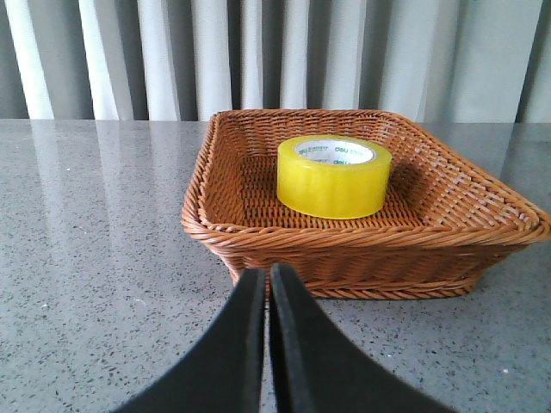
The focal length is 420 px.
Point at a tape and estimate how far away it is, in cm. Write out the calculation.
Pixel: (331, 175)
Opposite edges: (277, 172), (387, 181)
Span in pixels = sqrt((387 - 277)^2 + (181 - 172)^2) = 110 px
Physical span: about 10.6 cm
Depth = focal length * physical span / span in pixels = 420 * 10.6 / 110 = 40.5 cm
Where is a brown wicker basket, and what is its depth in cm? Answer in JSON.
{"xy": [439, 258], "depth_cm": 27.5}
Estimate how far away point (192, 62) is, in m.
0.756
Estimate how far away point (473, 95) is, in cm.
77.6
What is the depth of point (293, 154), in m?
0.407
